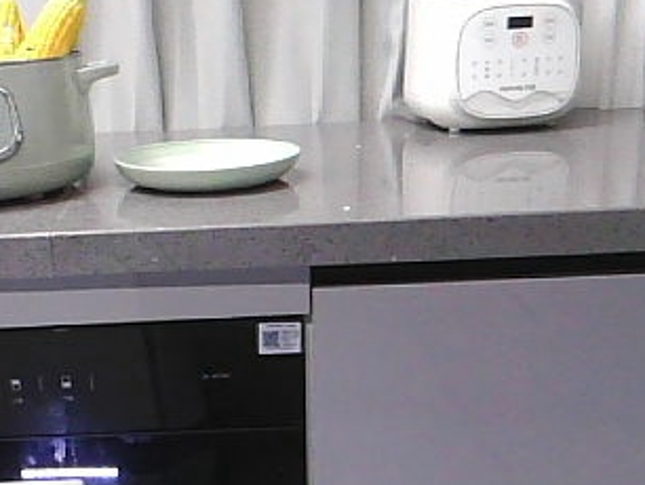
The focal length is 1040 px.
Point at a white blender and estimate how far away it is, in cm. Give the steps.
Pixel: (496, 5)
Endpoints: (409, 2), (580, 2)
Size in the image = 580 − 409 = 171 px
Physical size ≈ 20.2 cm
Depth = focal length × physical size ÷ size in the image = 1040 × 20.2 ÷ 171 = 122.9 cm
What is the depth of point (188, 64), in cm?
149.5
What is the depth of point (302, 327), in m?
0.946
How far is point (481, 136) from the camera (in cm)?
129.4
